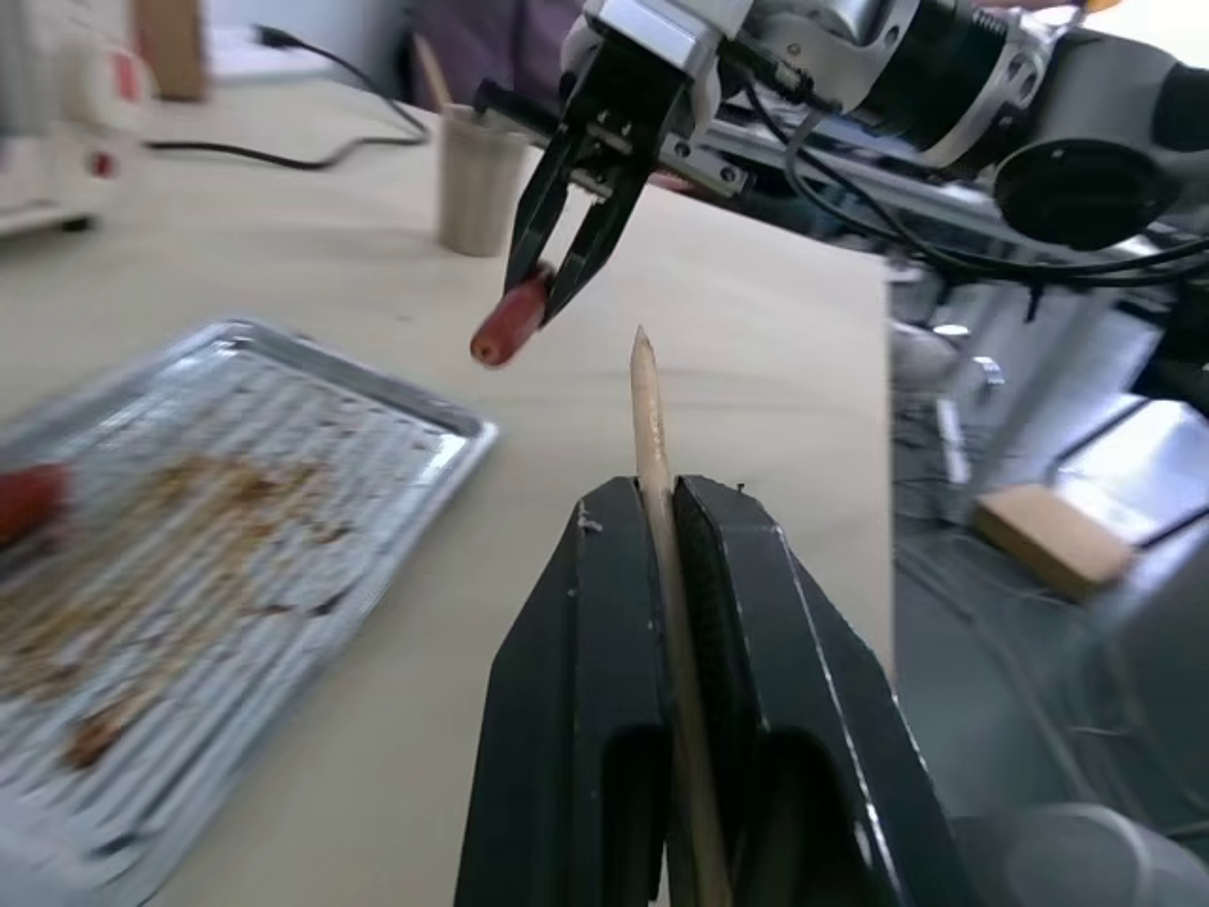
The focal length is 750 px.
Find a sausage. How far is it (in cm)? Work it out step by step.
Location: (31, 492)
Endpoints: (34, 467), (34, 530)
Apparent span = 530 - 467 = 63 px
True span ≈ 1.9 cm
Depth = focal length * true span / apparent span = 750 * 1.9 / 63 = 22.6 cm
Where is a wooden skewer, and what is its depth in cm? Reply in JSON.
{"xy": [694, 794], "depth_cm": 6.6}
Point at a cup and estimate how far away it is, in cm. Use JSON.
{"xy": [480, 152], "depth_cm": 45.6}
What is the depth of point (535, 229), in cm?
27.6
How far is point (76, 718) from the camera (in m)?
0.183
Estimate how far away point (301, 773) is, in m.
0.187
